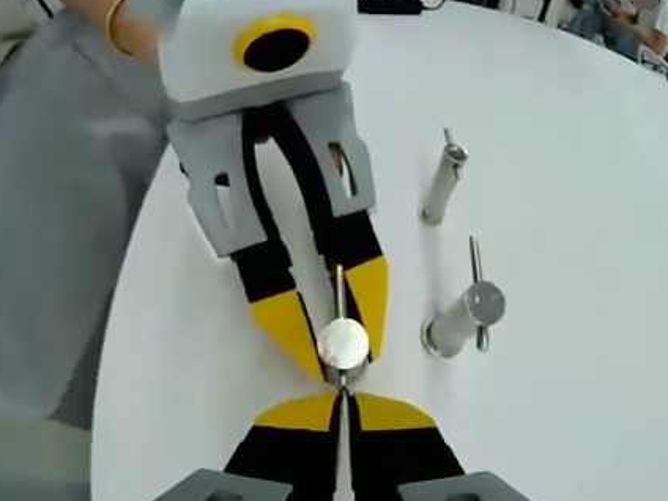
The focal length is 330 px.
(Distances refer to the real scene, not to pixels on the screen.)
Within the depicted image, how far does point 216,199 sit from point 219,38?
65 millimetres

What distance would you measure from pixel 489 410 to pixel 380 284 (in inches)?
4.06

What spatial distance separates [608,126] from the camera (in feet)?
0.90

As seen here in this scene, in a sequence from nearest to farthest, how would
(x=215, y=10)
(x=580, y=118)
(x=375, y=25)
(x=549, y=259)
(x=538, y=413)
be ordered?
(x=215, y=10)
(x=538, y=413)
(x=549, y=259)
(x=580, y=118)
(x=375, y=25)

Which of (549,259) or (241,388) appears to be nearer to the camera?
(241,388)

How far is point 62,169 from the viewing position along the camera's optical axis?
7.37 inches

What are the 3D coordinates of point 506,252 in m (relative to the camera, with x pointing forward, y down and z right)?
(0.204, 0.002, 0.116)

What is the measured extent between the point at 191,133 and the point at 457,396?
0.19 metres

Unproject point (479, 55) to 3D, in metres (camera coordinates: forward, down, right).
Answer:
(0.322, -0.231, 0.173)

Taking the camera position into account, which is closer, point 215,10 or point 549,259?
point 215,10

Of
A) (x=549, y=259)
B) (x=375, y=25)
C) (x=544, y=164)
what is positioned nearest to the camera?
(x=549, y=259)

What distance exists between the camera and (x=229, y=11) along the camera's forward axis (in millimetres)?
71

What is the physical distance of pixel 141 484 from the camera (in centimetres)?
13.8

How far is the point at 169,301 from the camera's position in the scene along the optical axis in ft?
0.63

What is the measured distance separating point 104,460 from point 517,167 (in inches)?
14.55

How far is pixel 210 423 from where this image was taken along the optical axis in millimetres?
159

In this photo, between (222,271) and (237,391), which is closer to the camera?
(237,391)

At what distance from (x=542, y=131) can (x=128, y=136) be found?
38.3cm

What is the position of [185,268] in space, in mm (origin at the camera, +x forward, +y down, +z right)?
(202, 12, -97)

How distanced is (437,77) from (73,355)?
44.3cm

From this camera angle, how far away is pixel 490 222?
0.21 metres

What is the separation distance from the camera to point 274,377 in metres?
0.17

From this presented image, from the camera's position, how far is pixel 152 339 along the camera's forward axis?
0.18 m
